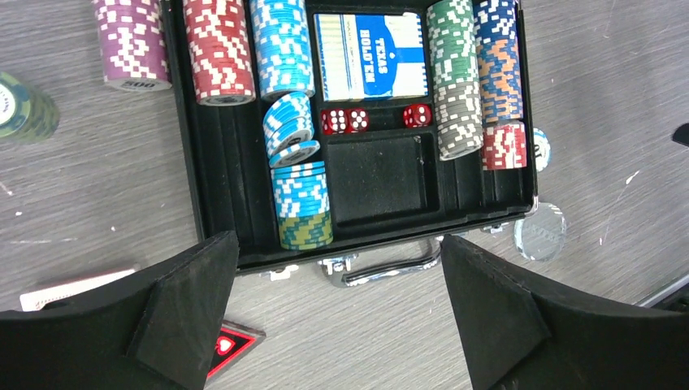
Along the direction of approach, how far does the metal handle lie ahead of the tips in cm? around 5.8cm
